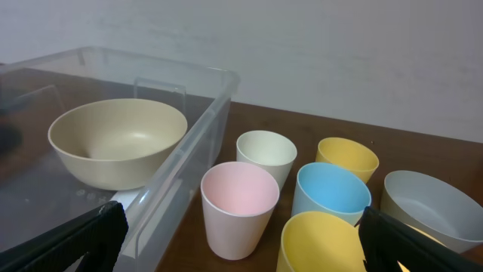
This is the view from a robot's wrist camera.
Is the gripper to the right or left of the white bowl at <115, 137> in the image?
right

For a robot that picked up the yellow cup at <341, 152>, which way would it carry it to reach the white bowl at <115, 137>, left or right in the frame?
left

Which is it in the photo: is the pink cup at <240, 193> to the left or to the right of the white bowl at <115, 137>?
right

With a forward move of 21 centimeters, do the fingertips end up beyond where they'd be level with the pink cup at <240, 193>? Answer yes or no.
yes

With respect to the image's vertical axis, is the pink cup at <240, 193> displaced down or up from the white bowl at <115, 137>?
down

